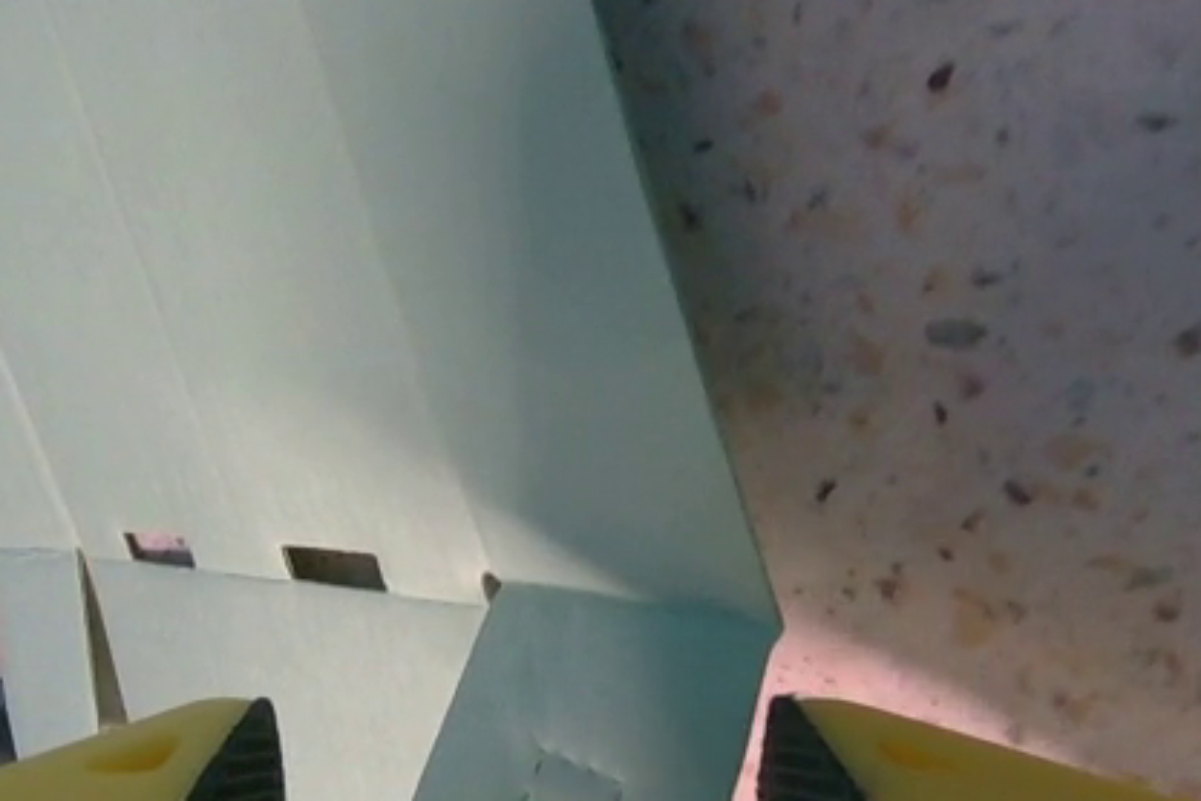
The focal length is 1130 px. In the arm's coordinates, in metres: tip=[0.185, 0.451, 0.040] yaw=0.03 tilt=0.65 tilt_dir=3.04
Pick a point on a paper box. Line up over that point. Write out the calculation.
Paper box: at (108, 145)
Going straight down, the gripper lands at: (620, 662)
Gap right in the picture ≈ -0.087 m
Gap up in the picture ≈ 0.036 m
Picture right, in the arm's axes = (cos(yaw), sin(yaw)) = (cos(0.03), sin(0.03)) = (1.000, 0.030)
Picture up, in the arm's axes = (-sin(yaw), cos(yaw)) = (-0.030, 1.000)
Move = gap right · picture right + gap up · picture up = -0.087 · (1.000, 0.030) + 0.036 · (-0.030, 1.000) = (-0.088, 0.033) m
Target = tip + move = (0.185, 0.451) + (-0.088, 0.033) = (0.097, 0.484) m
Length of the move = √((-0.088)² + 0.033²) = 0.094 m
Lined up before the move (within 0.02 m)? 0.094 ≥ 0.02, so no
